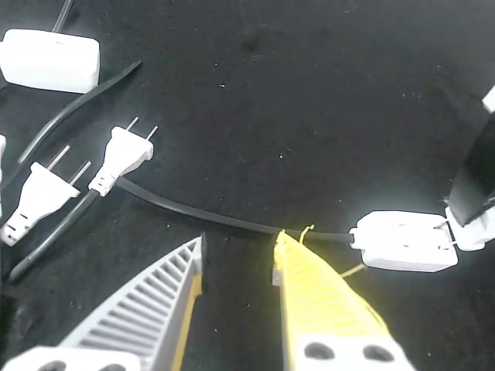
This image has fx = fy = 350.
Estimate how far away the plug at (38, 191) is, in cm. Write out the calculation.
True span: about 2.1 cm
Edges: (28, 178), (53, 211)
Span in pixels = sqrt((53 - 28)^2 + (211 - 178)^2) = 41 px
Depth = focal length * true span / span in pixels = 350 * 2.1 / 41 = 17.9 cm
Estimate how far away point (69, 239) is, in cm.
17.8
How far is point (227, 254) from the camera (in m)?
0.191
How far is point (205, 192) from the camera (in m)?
0.206
